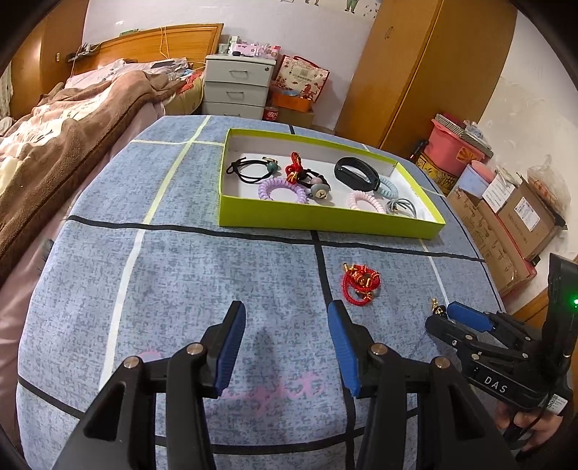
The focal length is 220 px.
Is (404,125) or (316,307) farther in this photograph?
(404,125)

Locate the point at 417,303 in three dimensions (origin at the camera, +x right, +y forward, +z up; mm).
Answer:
(130, 187, -53)

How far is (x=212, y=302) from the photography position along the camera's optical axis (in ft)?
0.479

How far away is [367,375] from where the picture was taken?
6.7 centimetres

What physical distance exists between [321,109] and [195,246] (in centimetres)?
182.6

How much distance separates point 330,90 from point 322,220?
1.758 meters

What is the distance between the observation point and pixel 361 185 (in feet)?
0.869

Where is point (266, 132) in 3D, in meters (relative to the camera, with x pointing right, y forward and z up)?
(-0.025, 0.269, 0.156)

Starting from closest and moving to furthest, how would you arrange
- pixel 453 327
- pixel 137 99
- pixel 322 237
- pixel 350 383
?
1. pixel 350 383
2. pixel 453 327
3. pixel 322 237
4. pixel 137 99

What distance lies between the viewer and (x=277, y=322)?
0.148 m

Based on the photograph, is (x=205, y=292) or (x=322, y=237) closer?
(x=205, y=292)

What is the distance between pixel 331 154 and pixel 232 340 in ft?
0.972

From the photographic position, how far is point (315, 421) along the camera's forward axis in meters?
0.106

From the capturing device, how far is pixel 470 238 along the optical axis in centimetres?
30.7

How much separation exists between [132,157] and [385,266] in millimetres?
332

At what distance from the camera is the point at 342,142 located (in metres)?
0.385

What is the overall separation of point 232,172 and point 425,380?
9.53 inches

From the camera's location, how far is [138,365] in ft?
0.202

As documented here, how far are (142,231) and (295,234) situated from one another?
139mm

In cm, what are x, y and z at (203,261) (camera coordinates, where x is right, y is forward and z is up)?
(-6.3, 16.3, -1.0)

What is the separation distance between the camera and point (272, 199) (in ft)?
0.746

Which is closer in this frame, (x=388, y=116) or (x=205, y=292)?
(x=205, y=292)

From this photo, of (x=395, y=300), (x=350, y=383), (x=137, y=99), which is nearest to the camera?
(x=350, y=383)
